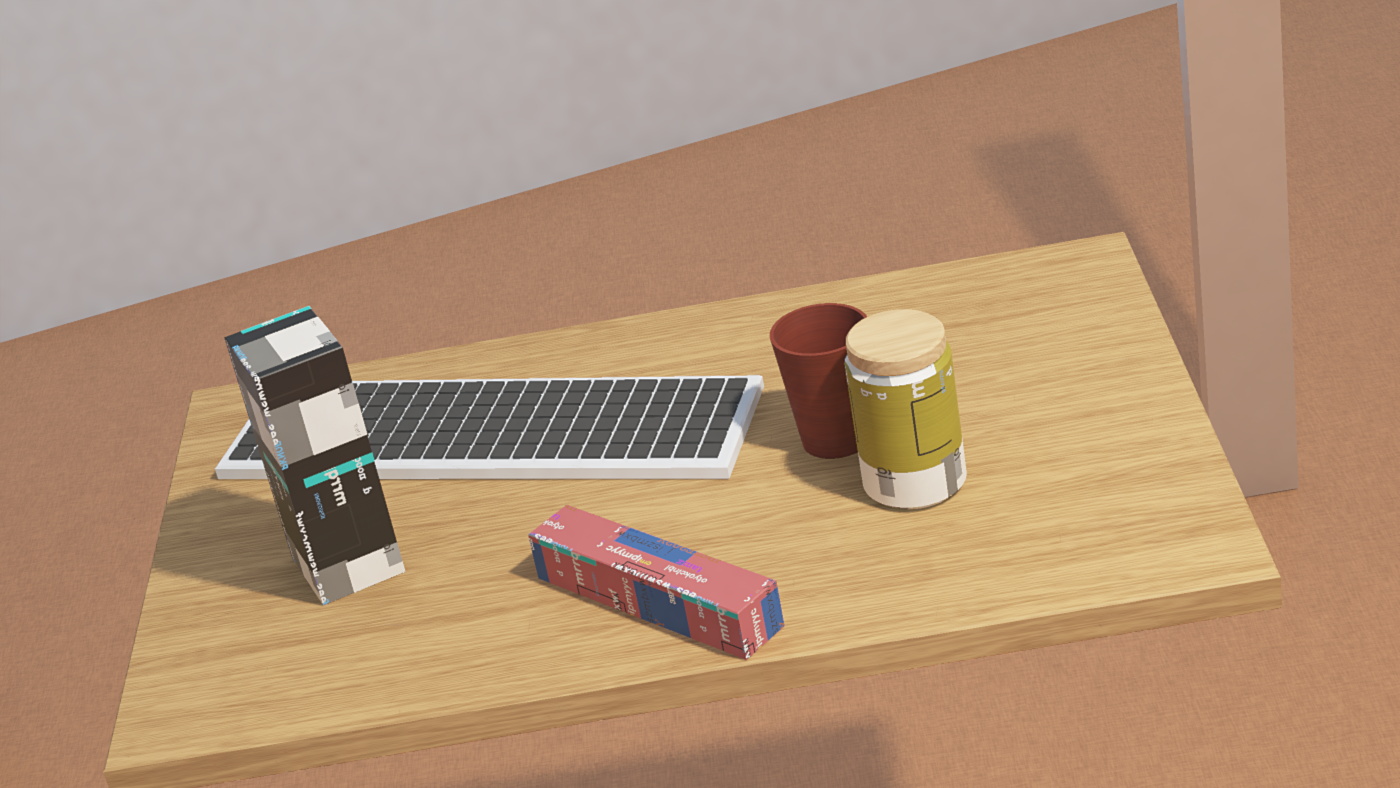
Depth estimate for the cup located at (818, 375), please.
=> 6 ft
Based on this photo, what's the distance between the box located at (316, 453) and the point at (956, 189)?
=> 9 ft
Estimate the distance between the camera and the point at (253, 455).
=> 6 ft
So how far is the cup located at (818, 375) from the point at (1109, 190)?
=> 8 ft
